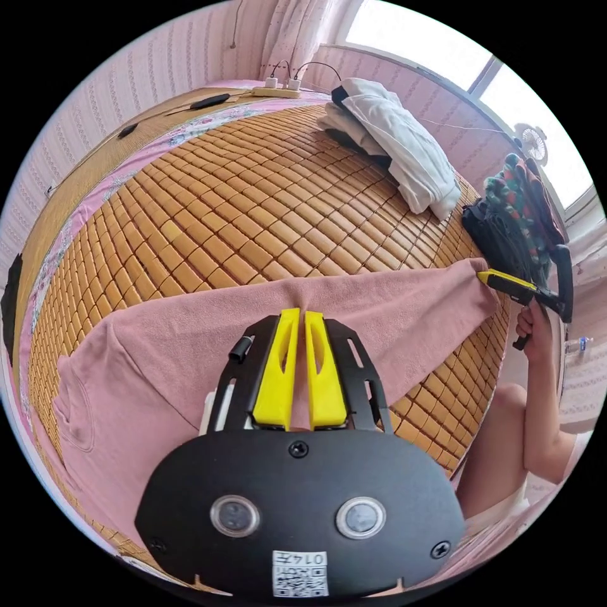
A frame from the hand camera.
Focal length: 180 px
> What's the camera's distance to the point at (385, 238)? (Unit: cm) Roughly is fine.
The depth of the point at (385, 238) is 25 centimetres.
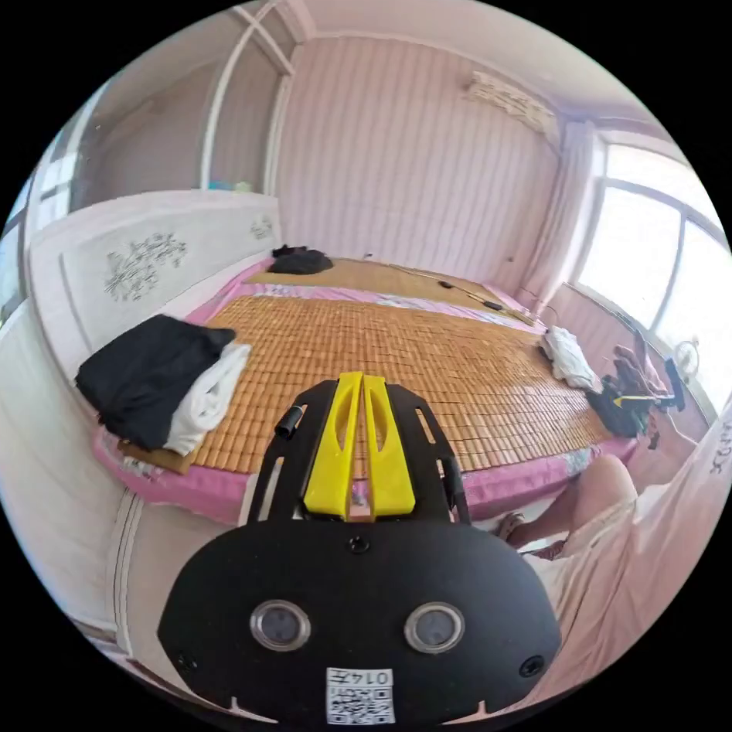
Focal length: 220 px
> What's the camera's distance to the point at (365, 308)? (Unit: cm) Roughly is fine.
The depth of the point at (365, 308) is 102 centimetres.
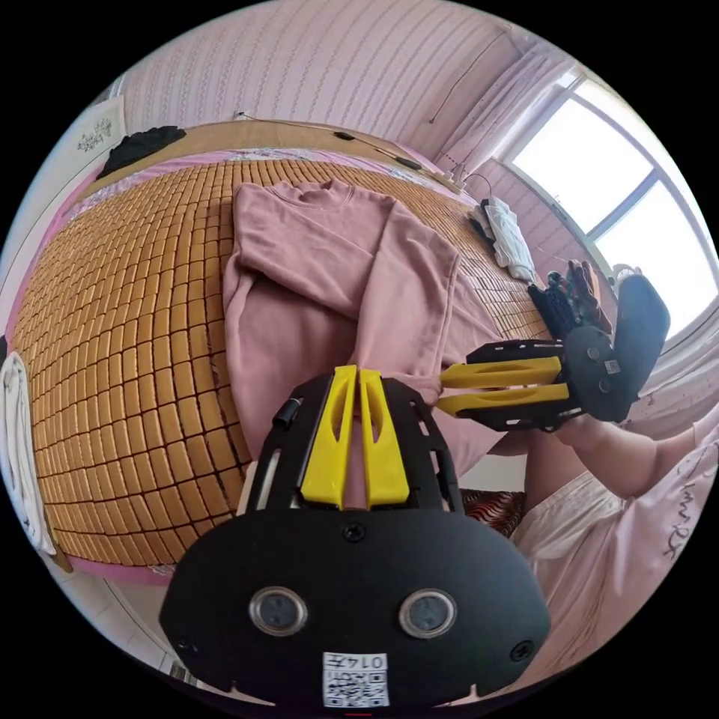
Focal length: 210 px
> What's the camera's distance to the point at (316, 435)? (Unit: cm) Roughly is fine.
The depth of the point at (316, 435) is 8 centimetres.
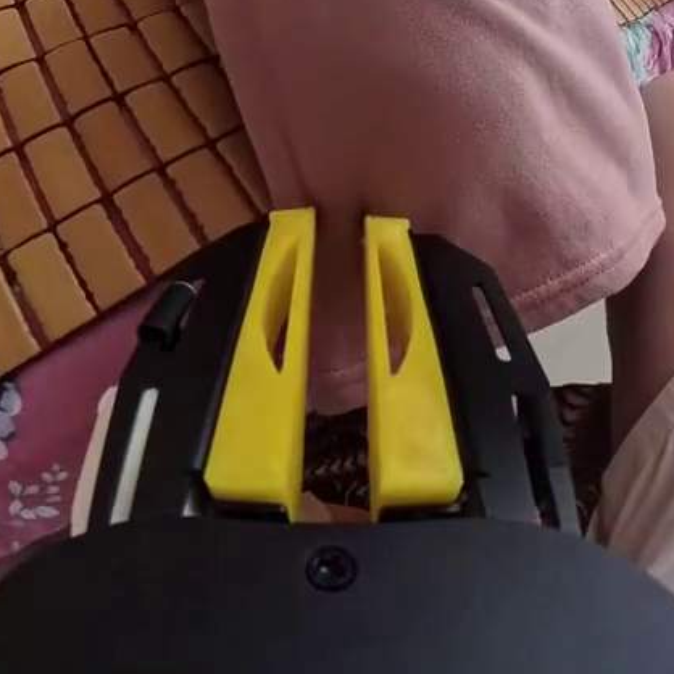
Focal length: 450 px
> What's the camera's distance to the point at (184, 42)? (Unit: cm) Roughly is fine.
The depth of the point at (184, 42) is 18 centimetres.
